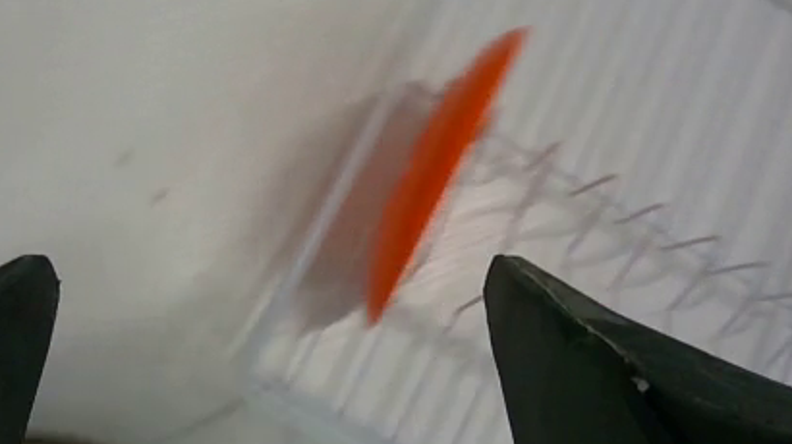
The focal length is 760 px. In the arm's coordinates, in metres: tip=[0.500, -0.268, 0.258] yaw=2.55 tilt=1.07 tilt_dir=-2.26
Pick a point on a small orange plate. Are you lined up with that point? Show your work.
Small orange plate: pixel (454, 126)
Going straight down, the gripper lands at: (197, 302)
Error right in the picture ≈ 0.087 m
Error up in the picture ≈ 0.062 m
Picture right, in the arm's axes = (cos(yaw), sin(yaw)) = (cos(2.55), sin(2.55)) = (-0.830, 0.558)
Picture up, in the arm's axes = (-sin(yaw), cos(yaw)) = (-0.558, -0.830)
Move = error right * picture right + error up * picture up = 0.087 * (-0.830, 0.558) + 0.062 * (-0.558, -0.830) = (-0.107, -0.003) m
New position = tip + move = (0.500, -0.268) + (-0.107, -0.003) = (0.393, -0.271) m
Distance to move = sqrt((-0.107)^2 + (-0.003)^2) = 0.107 m
Lined up (within 0.02 m)? 0.107 >= 0.02, so no
